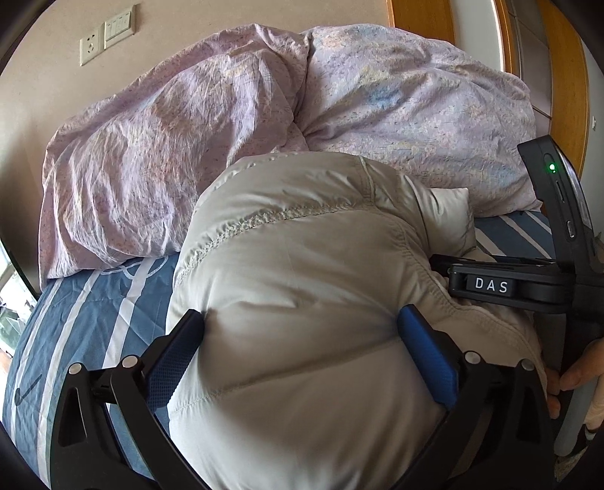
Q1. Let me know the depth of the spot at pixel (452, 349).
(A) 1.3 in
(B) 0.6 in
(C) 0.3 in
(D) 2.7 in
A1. (D)

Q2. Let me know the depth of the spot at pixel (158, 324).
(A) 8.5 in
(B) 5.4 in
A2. (A)

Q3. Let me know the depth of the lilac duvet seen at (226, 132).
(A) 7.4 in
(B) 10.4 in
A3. (B)

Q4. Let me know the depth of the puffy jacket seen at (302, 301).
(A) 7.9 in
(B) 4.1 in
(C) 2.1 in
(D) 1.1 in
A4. (B)

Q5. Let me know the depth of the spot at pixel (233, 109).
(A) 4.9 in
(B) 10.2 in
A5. (B)

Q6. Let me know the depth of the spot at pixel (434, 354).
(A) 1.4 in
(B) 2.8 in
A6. (B)

